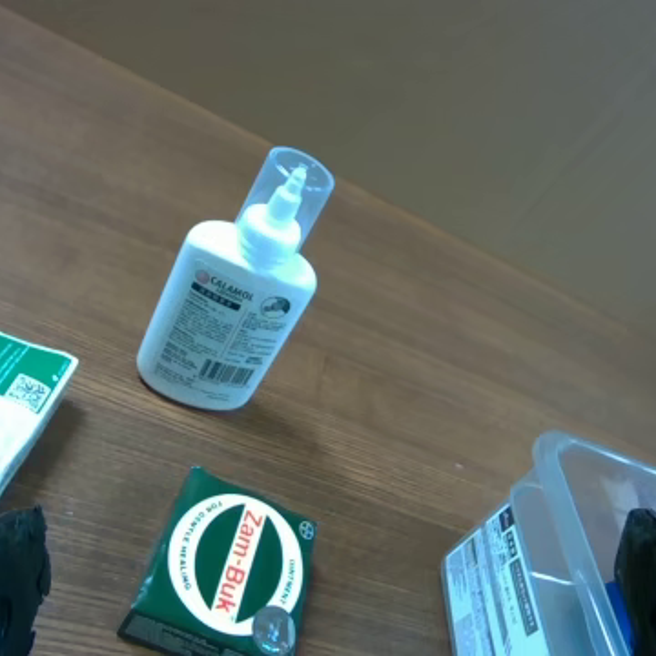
Prompt: In the image, does the small white bottle at (239, 288) appear up or down from the green packet at (232, 554)? Answer in JSON.
Response: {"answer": "up"}

Prompt: Quick check: is the small white bottle at (239, 288) on the right side of the gripper? Answer in JSON.
Response: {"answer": false}

Prompt: Sideways direction to move the gripper away from the green packet at (232, 554)? Answer in JSON.
Response: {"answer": "right"}

